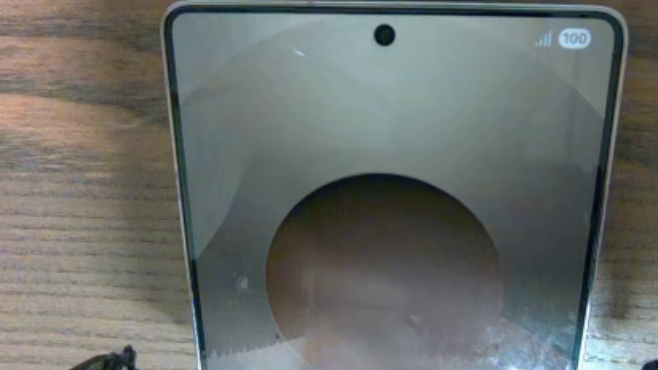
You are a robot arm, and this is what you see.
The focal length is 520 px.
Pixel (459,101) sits 0.09 m from the camera.
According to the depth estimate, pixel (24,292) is 0.12 m from the camera.
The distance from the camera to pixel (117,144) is 0.11 m.
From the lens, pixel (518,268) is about 0.09 m away.
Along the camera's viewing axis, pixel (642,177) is 0.09 m out.
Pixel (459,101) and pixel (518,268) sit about 0.03 m from each other.
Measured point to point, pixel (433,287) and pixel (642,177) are 0.05 m apart.
